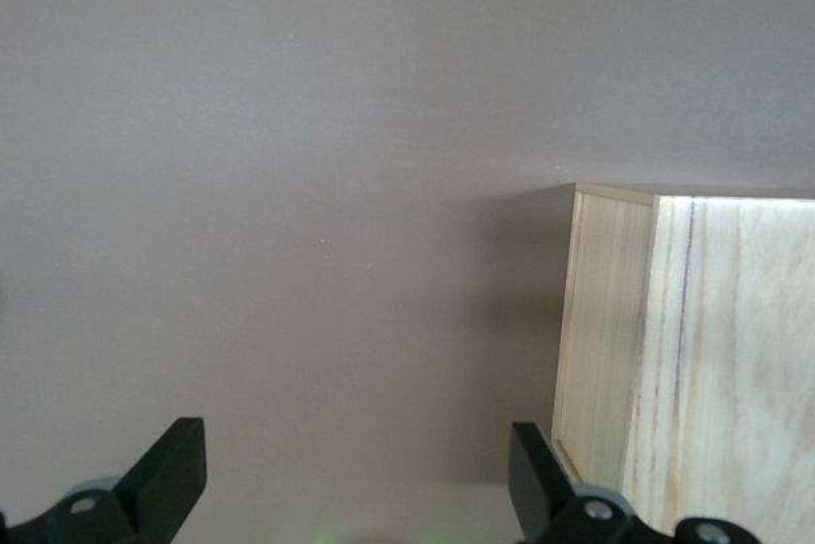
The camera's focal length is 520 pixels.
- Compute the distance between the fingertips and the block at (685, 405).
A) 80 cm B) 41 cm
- B) 41 cm
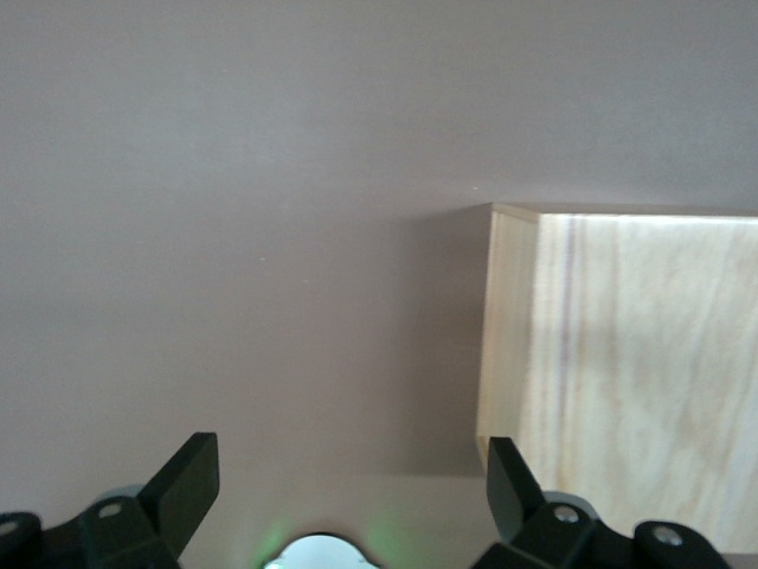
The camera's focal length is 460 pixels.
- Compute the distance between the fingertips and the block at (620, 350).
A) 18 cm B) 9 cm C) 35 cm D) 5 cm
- C) 35 cm
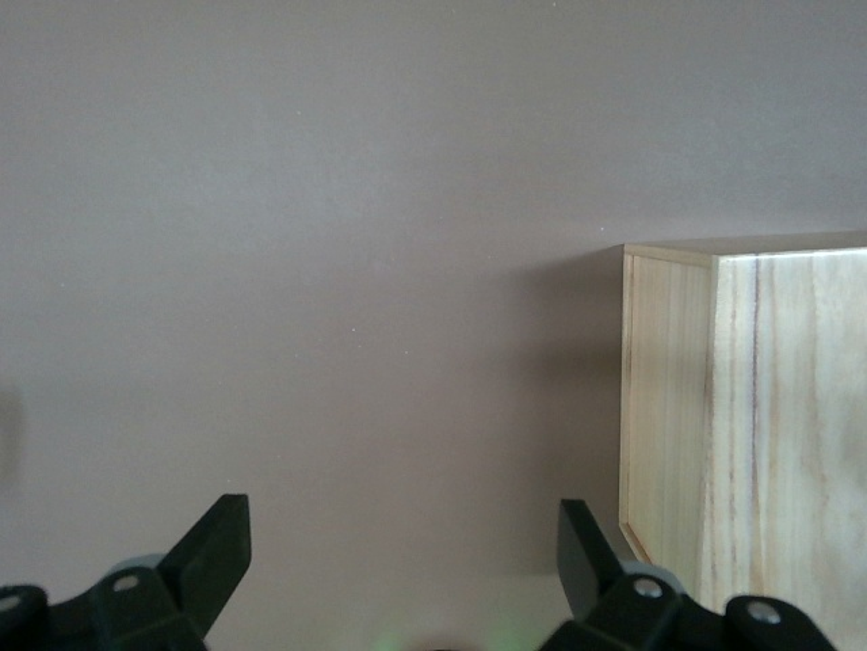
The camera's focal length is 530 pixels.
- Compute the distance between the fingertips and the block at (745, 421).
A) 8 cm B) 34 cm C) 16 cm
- B) 34 cm
